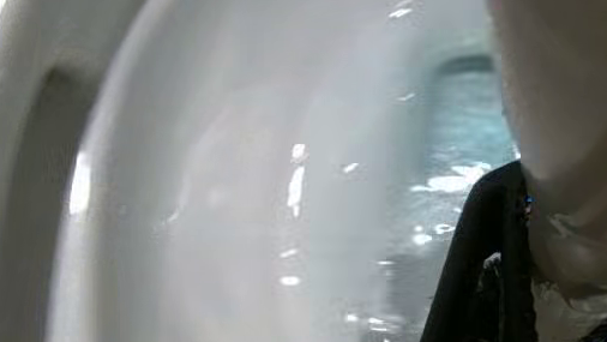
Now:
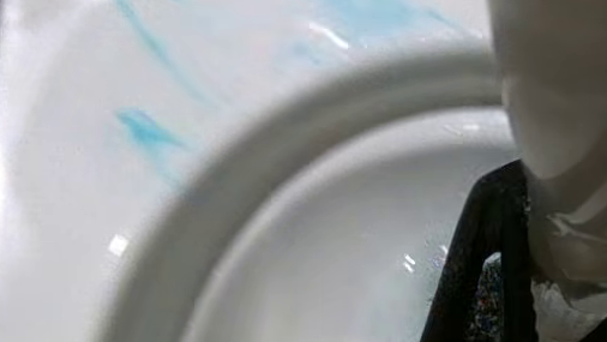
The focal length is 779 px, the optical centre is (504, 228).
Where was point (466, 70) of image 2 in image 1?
out of view
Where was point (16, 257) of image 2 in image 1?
out of view
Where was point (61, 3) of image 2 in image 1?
out of view
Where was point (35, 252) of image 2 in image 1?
out of view
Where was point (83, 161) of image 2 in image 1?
out of view
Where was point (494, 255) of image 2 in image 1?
on the gripper
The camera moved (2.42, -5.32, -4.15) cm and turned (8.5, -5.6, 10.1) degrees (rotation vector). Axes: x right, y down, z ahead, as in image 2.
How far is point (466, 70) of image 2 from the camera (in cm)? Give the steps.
Match in image 1: out of view, so can't triangulate
Depth by eye ≈ 30.2 cm
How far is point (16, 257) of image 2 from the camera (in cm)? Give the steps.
Match in image 1: out of view, so can't triangulate
Depth by eye ≈ 28.2 cm
